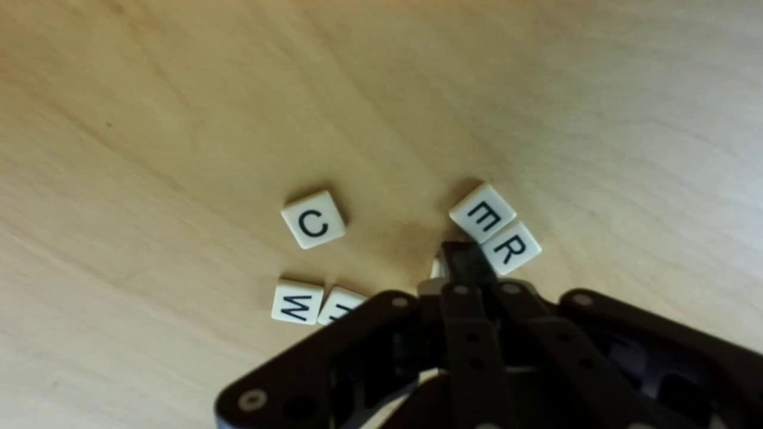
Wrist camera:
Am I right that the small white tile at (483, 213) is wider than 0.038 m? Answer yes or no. No
